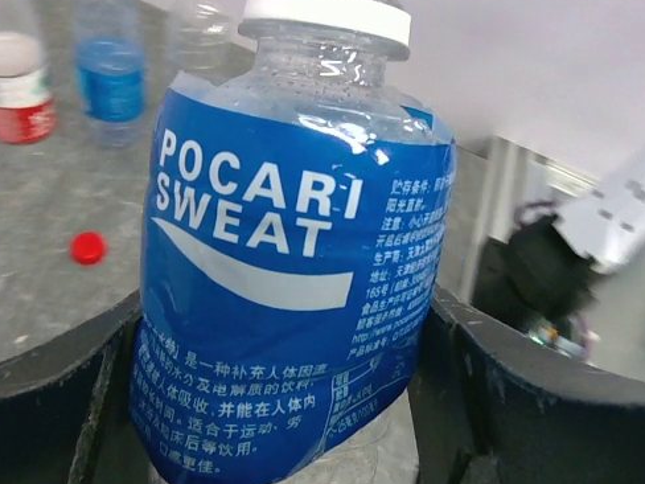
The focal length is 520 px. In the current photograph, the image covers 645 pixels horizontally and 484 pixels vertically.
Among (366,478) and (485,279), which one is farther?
(485,279)

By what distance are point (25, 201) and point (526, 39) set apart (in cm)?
61.9

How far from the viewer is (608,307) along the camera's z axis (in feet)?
2.07

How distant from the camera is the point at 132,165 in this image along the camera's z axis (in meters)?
0.56

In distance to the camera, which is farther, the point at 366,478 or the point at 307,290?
the point at 366,478

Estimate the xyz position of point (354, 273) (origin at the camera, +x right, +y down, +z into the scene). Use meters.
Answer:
(0.005, 0.005, 0.086)

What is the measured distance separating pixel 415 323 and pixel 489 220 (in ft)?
1.94

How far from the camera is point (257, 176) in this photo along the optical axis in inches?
3.02

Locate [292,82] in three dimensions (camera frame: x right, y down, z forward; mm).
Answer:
(-5, -27, 87)

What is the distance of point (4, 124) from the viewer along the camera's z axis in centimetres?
45.9

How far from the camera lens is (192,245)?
0.273 feet

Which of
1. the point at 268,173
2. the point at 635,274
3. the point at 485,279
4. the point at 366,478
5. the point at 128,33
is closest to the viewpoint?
the point at 268,173

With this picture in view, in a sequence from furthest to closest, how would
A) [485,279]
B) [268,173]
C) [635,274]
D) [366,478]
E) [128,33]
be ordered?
[635,274] > [485,279] > [128,33] > [366,478] > [268,173]

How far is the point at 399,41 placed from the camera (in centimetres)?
9.4

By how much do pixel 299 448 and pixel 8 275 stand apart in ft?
1.49

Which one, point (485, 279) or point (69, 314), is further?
point (485, 279)

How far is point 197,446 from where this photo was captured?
9.1 cm

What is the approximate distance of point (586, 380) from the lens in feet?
0.24

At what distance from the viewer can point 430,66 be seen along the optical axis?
0.72m

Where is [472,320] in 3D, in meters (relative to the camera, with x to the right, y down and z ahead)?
(0.029, 0.015, 0.104)

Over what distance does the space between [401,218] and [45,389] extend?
0.06m

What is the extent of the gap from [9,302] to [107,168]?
6.90 inches

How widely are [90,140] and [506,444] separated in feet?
1.92
